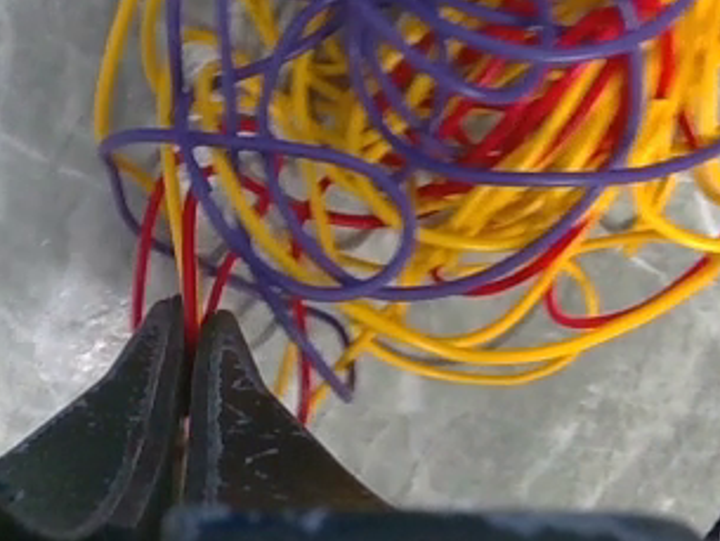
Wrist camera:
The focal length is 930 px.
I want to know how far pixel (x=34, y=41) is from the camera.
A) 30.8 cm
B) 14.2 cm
B
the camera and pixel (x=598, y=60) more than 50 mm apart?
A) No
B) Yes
B
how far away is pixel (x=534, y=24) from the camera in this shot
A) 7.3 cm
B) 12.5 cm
B
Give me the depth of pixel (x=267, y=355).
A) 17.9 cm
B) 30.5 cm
A
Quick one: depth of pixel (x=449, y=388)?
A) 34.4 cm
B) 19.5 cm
B
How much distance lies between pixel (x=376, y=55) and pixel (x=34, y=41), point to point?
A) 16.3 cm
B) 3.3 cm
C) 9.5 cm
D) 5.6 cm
D
